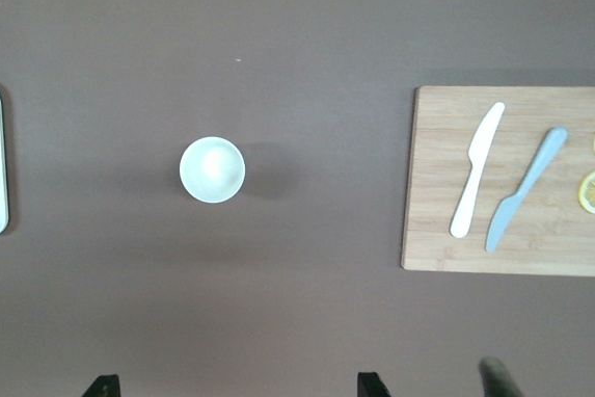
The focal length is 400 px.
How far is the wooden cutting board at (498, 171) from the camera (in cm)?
51.5
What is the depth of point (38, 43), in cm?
52.6
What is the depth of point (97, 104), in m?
0.538
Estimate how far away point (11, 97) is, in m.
0.543
